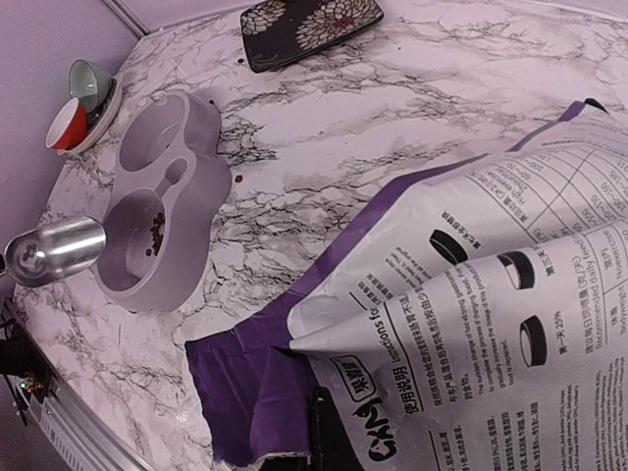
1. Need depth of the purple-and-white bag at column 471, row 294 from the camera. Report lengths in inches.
Depth: 3.5 in.
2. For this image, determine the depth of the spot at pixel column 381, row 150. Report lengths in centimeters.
It's 32.5 cm away.
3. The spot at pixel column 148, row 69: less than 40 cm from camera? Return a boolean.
False
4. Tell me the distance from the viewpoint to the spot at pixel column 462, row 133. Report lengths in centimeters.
The camera is 29.9 cm from the spot at pixel column 462, row 133.
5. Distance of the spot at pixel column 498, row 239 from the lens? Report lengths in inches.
The camera is 4.3 in from the spot at pixel column 498, row 239.
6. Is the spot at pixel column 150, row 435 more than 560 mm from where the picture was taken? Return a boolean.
False
